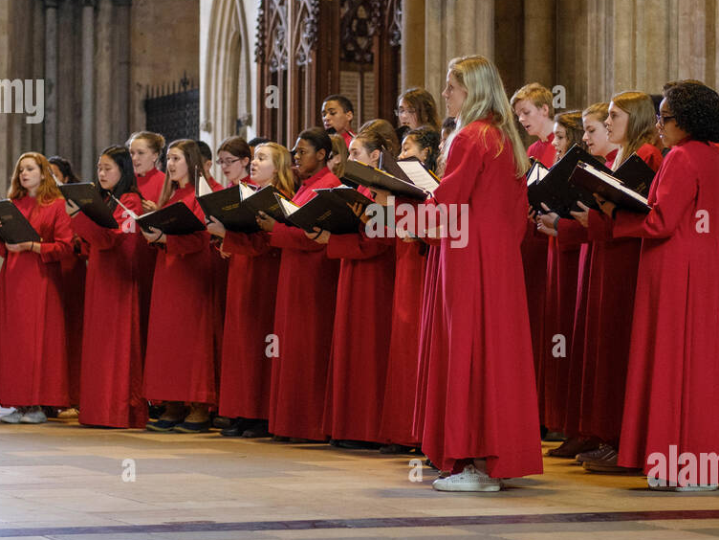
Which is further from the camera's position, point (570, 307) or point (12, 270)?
point (12, 270)

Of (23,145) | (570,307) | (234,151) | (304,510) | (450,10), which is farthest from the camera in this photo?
(23,145)

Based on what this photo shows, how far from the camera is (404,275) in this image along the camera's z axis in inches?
358

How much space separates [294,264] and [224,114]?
1098 cm

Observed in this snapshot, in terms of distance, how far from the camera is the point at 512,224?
735cm

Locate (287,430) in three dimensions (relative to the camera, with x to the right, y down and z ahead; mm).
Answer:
(-424, 942, 9866)

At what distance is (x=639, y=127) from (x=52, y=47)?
20.6 m

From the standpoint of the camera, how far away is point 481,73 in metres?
7.23

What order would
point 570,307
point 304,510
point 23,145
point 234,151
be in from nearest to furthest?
point 304,510
point 570,307
point 234,151
point 23,145

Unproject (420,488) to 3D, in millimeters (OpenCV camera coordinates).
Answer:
(271, 974, 7458)

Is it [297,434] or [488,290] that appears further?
[297,434]

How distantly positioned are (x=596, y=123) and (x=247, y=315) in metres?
3.00

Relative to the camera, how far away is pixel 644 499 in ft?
23.0

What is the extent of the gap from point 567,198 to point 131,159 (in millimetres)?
4198

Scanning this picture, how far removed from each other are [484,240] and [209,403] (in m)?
3.91

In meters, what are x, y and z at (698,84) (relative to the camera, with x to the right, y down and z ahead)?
(1.53, -0.84, 7.52)

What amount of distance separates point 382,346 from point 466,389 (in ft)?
7.21

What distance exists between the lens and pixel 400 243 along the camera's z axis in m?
9.24

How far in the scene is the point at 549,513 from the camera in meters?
6.54

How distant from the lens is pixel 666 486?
737 centimetres

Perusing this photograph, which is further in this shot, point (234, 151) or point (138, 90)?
point (138, 90)

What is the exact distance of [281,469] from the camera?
8270 mm

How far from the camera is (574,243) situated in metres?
8.72
